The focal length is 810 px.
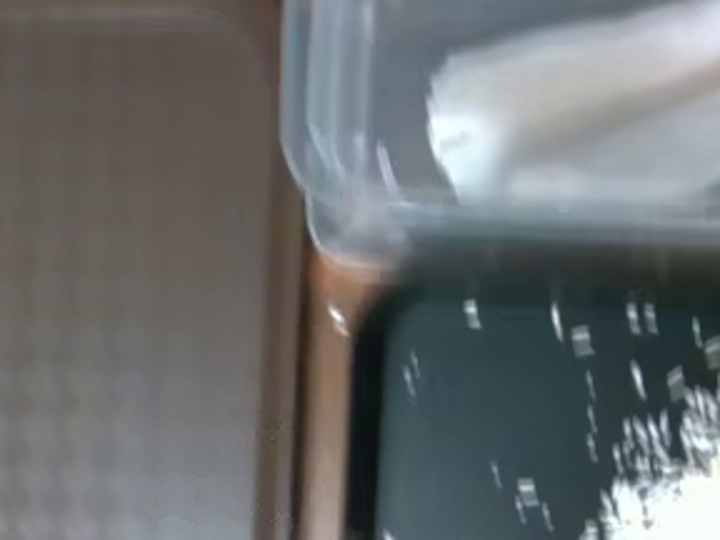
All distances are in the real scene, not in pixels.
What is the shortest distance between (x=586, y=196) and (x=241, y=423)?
0.14m

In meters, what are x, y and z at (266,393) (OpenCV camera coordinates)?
(-0.034, 0.044, 0.286)

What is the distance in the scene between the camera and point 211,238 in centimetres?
29.5

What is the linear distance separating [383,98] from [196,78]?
2.82 inches

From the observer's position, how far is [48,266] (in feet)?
0.97

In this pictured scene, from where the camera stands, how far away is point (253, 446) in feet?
0.94

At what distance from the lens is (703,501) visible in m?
0.28

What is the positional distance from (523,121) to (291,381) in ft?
0.38

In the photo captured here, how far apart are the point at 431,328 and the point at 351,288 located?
0.03 meters

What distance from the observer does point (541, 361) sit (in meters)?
0.28

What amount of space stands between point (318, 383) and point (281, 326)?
0.080 ft

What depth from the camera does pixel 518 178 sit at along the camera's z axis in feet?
0.79

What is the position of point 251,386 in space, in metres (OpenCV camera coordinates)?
(-0.039, 0.042, 0.288)

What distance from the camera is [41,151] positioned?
0.30 m

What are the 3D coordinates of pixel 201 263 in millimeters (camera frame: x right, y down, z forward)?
(-58, -2, 294)

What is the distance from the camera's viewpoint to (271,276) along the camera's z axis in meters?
0.29

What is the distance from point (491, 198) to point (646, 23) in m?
0.07

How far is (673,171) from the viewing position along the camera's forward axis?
0.785ft
